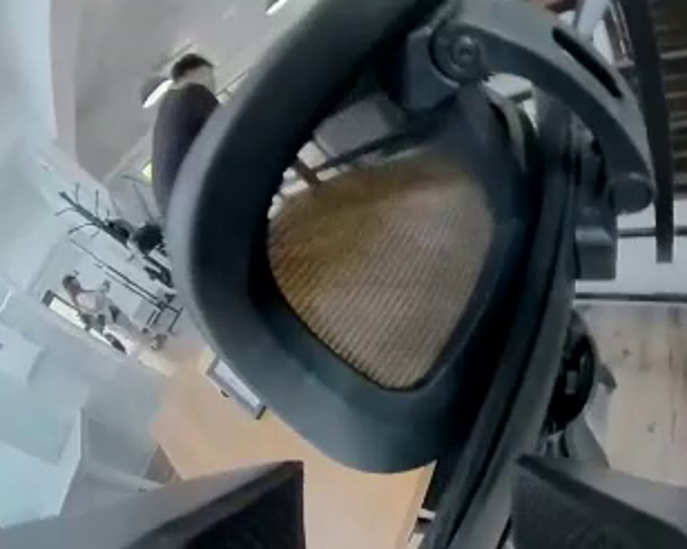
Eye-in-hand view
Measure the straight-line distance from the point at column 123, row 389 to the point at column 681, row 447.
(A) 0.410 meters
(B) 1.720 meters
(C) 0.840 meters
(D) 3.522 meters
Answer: (D) 3.522 meters
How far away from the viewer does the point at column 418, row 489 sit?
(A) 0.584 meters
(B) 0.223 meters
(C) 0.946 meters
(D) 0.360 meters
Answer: (D) 0.360 meters
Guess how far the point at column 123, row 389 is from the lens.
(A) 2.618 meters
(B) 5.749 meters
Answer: (A) 2.618 meters
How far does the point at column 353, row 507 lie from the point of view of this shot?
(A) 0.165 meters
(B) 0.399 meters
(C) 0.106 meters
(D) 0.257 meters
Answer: (B) 0.399 meters
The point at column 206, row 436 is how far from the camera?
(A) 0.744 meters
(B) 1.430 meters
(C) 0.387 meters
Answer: (A) 0.744 meters
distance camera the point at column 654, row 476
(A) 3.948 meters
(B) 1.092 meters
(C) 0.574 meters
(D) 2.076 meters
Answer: (C) 0.574 meters
